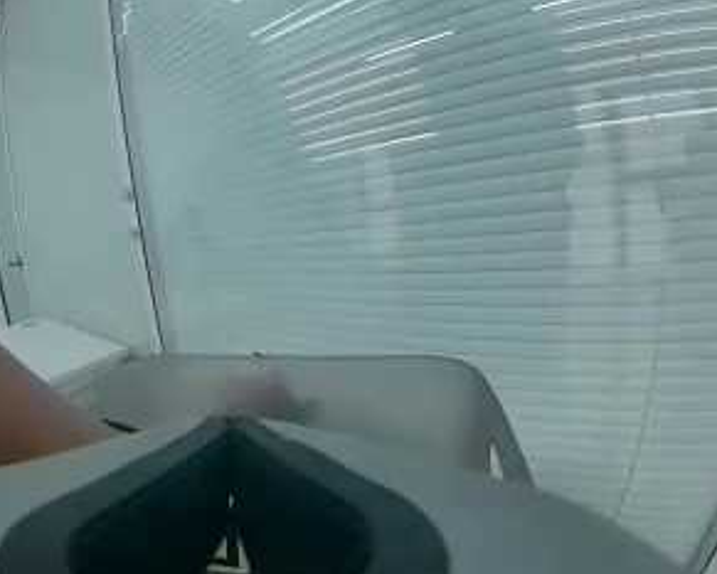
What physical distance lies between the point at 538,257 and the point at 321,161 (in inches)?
12.62

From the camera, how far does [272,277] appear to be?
63.9 cm

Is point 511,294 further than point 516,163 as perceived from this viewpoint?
Yes

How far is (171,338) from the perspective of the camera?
817 mm

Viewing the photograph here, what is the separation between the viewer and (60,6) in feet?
2.25

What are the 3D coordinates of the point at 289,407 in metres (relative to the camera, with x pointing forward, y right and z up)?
(0.379, -0.066, -0.125)

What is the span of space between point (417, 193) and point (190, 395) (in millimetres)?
378

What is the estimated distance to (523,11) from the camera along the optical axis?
14.90 inches

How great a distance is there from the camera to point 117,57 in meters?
0.64

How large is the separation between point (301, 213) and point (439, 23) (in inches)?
13.18

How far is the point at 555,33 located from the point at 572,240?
9.28 inches

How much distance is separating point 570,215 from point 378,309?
0.28 metres

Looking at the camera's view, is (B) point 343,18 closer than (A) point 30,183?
Yes

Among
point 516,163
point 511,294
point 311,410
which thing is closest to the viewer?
point 311,410

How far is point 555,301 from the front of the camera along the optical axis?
47.4 centimetres

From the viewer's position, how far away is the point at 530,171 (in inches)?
17.34

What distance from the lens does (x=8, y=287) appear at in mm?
1531

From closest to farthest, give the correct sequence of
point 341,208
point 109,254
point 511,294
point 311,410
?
point 311,410 < point 511,294 < point 341,208 < point 109,254

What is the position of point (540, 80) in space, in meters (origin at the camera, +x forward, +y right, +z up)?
(0.401, 0.226, 0.226)

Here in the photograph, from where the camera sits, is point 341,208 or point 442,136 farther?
point 341,208

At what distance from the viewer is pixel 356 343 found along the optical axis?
0.61 m

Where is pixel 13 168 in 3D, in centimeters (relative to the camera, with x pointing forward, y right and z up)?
(109.2, -146.6, 48.7)

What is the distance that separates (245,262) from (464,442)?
0.47 m
